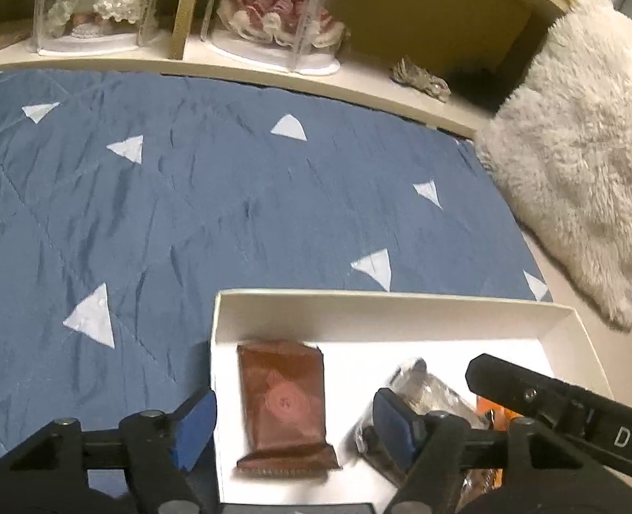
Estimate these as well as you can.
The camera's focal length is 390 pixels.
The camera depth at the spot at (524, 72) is 70.2 centimetres.
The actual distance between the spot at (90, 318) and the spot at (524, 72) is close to 88.9 centimetres.
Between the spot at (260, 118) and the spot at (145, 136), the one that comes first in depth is the spot at (145, 136).
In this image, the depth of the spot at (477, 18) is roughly 64.4 centimetres.
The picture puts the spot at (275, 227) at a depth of 30.0 centimetres.
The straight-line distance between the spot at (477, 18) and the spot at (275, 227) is 68.3 centimetres.
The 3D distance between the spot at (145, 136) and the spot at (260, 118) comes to 12.1 centimetres.
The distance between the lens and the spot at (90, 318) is 20.5 centimetres.
